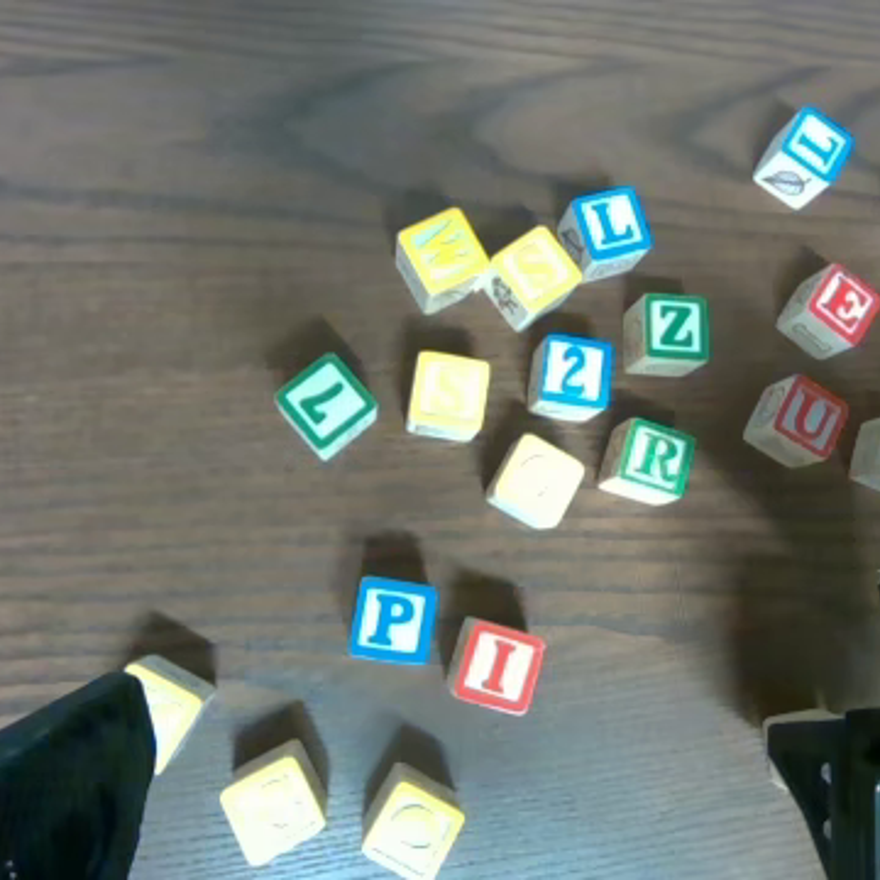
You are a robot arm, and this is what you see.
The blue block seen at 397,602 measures 1.2in across.
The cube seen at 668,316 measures 1.5in across.
